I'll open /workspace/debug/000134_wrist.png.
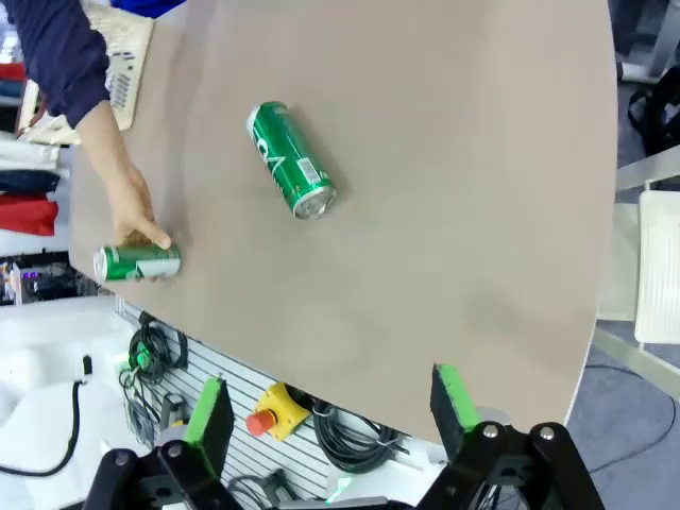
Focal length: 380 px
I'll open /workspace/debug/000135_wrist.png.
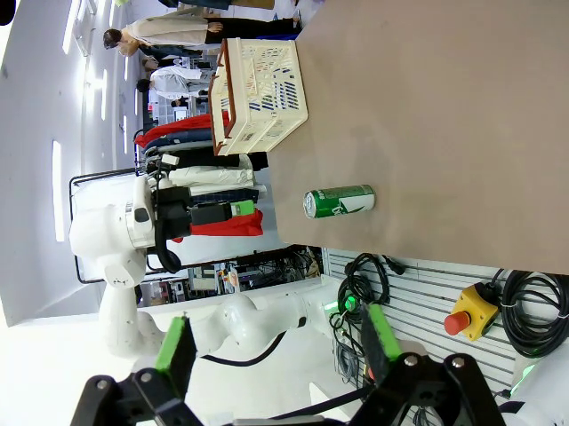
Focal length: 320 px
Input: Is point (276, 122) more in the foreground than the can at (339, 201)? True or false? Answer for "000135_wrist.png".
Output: False.
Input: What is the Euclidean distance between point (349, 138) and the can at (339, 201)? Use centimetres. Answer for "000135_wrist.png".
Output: 17
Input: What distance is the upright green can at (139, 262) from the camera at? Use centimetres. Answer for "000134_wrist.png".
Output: 50
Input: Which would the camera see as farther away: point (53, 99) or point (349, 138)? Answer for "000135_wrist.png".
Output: point (53, 99)
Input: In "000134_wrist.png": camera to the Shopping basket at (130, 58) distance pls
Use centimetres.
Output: 61
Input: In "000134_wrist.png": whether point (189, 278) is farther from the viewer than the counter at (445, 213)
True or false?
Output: True.
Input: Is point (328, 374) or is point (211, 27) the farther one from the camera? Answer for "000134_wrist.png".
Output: point (211, 27)
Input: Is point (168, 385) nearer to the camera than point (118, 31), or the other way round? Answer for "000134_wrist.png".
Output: point (118, 31)
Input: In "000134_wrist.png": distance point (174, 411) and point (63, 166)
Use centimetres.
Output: 159
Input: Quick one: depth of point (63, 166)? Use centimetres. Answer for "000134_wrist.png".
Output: 159
